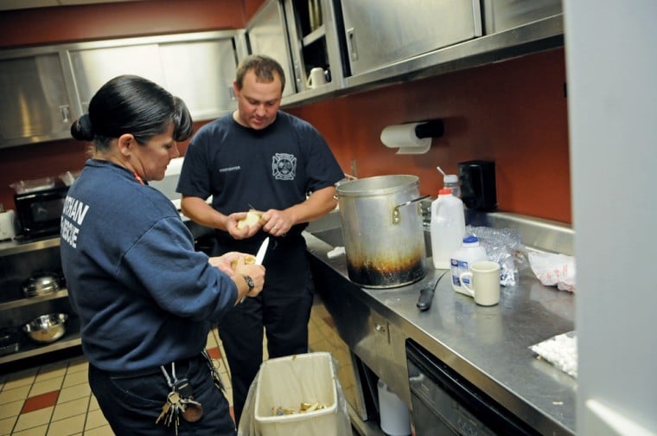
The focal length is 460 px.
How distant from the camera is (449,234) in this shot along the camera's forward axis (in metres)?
1.58

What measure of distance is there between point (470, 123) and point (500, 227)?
0.47m

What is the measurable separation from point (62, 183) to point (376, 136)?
259 cm

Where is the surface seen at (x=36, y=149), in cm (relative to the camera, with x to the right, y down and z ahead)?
(-242, -57, 380)

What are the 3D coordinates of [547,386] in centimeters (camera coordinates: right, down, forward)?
(43, 33, 90)

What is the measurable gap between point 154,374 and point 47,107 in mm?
3134

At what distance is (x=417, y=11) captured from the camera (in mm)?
1408

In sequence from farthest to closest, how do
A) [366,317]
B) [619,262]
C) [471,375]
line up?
[366,317]
[471,375]
[619,262]

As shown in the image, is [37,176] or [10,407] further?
[37,176]

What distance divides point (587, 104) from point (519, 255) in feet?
4.04

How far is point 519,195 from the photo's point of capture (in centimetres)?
174

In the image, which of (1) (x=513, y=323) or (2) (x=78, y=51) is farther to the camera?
(2) (x=78, y=51)

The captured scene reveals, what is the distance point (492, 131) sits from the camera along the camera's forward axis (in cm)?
182

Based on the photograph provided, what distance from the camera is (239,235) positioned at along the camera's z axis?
1.84 metres

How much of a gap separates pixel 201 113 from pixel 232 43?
661 mm

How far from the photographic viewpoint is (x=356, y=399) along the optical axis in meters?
2.06

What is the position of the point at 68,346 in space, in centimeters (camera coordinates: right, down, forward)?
(-198, 98, 349)

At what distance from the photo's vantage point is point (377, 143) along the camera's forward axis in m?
2.79

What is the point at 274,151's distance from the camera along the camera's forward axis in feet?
6.59

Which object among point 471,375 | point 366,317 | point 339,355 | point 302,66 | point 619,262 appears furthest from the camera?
point 302,66

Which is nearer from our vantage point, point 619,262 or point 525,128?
point 619,262

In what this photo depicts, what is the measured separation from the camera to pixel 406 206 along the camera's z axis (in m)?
1.43

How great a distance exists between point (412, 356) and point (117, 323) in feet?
2.59
